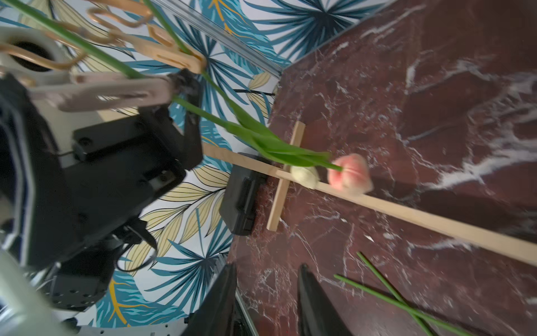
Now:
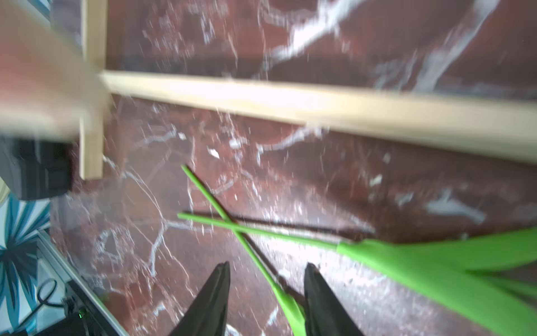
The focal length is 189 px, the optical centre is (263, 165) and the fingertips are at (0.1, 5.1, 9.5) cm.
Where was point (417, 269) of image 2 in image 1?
out of view
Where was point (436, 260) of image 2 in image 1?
out of view
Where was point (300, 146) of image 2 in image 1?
[449, 252]
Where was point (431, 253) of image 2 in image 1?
out of view
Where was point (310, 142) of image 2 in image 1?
[459, 251]
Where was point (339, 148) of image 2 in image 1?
[490, 264]
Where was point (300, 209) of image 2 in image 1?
[450, 303]
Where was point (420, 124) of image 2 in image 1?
out of view
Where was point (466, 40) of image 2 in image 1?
out of view
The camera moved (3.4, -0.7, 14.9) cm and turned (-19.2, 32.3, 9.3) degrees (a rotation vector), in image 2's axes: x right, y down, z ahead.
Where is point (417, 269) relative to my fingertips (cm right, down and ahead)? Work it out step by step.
Same point in image 1: out of view, so can't triangulate
Depth by eye: about 10.6 cm
Right of the camera: about 8.6 cm
Down from the camera: about 5.5 cm
From the fingertips = (right, down, depth) - fingertips = (8.6, 5.5, 10.6) - (0.1, 5.1, 9.5) = (8.5, 0.4, 1.1) cm
Between the fingers? no
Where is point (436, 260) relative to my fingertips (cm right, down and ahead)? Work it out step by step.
Same point in image 1: out of view, so can't triangulate
Depth by eye: about 10.3 cm
Right of the camera: about 9.4 cm
Down from the camera: about 4.8 cm
From the fingertips = (right, down, depth) - fingertips = (9.4, 4.8, 10.3) - (0.1, 5.1, 9.5) = (9.3, -0.3, 0.8) cm
Between the fingers? no
